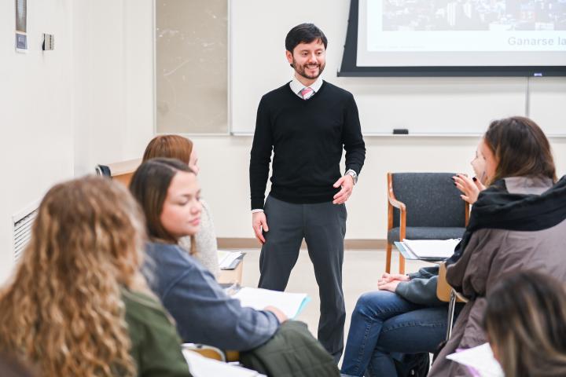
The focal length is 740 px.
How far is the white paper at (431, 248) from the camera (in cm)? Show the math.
Edges: (402, 242), (459, 242)
Real size ≈ 24.5 cm
Size in the image = 459 - 402 = 57 px
Depth = focal length * real size / size in the image = 740 * 24.5 / 57 = 318.1 cm
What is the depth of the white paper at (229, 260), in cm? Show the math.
Edges: (217, 253), (245, 254)
Real size ≈ 11.1 cm
Size in the image = sqrt((245 - 217)^2 + (254 - 253)^2) = 28 px
Depth = focal length * real size / size in the image = 740 * 11.1 / 28 = 293.4 cm
